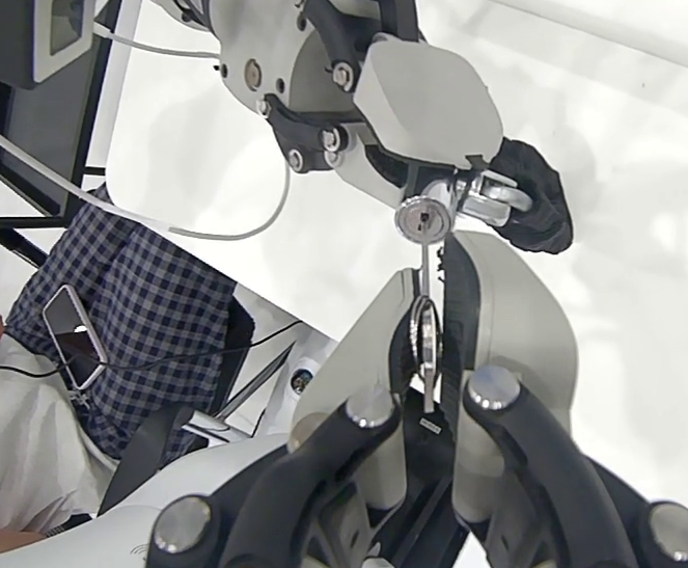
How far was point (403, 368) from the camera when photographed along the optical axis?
10.6 cm

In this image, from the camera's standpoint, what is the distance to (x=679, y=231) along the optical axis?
1.156 feet

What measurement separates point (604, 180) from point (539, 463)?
0.379 metres

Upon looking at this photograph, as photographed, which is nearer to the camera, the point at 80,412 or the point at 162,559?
the point at 162,559

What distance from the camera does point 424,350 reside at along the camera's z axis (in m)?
0.114

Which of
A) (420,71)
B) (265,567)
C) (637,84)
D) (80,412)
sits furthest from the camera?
(80,412)

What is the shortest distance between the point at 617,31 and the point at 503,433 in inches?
15.37

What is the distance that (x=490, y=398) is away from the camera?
0.082 meters

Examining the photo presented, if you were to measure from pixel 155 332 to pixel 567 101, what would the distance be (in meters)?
0.647

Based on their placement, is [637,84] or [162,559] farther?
[637,84]

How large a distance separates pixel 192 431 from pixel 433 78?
0.786 meters

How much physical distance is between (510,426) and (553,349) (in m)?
0.026

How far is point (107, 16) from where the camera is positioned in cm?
99.2

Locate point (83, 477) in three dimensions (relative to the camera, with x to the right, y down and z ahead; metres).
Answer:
(-0.390, 0.291, 0.838)

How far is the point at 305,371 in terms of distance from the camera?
0.870 m

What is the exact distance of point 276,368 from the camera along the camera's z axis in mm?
932

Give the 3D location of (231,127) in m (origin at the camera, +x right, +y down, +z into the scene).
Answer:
(-0.127, -0.178, 0.594)

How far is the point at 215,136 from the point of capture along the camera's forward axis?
0.610 meters

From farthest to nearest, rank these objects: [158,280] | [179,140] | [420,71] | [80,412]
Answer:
1. [80,412]
2. [158,280]
3. [179,140]
4. [420,71]

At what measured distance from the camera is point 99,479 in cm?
84.6

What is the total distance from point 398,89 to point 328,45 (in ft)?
0.111

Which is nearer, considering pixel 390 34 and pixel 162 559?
pixel 162 559

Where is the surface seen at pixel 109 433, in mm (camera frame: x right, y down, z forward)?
(-346, 222, 822)
